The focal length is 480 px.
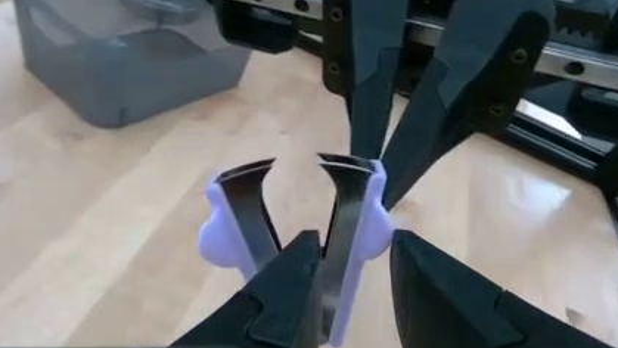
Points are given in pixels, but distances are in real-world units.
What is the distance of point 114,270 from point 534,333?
0.281m

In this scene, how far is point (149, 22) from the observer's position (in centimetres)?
52.3

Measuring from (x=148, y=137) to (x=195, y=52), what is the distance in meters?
0.158

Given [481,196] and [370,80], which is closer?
[370,80]

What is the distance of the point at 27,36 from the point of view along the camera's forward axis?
382 mm

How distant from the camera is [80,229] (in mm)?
310

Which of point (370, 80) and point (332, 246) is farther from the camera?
point (370, 80)

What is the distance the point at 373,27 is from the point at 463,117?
0.043 meters

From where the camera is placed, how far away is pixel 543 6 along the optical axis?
139 mm

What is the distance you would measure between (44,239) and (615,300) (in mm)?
482

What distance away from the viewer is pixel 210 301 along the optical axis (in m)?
0.303

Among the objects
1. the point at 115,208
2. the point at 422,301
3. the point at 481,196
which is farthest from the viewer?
the point at 481,196

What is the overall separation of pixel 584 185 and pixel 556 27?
0.516m

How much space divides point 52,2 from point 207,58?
13.7 centimetres

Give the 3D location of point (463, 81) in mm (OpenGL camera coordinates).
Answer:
(46, 27, -141)

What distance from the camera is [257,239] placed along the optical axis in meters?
0.120

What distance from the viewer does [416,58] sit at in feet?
0.601

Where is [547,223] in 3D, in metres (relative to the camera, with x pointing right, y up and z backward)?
(0.254, -0.052, -0.506)

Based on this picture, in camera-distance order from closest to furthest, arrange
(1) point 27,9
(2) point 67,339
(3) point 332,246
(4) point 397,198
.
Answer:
(3) point 332,246, (4) point 397,198, (2) point 67,339, (1) point 27,9

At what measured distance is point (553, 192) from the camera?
0.560m

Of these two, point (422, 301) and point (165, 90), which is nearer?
point (422, 301)

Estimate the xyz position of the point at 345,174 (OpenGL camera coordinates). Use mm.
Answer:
(10, 0, -125)

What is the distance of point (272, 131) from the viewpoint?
45.9 centimetres
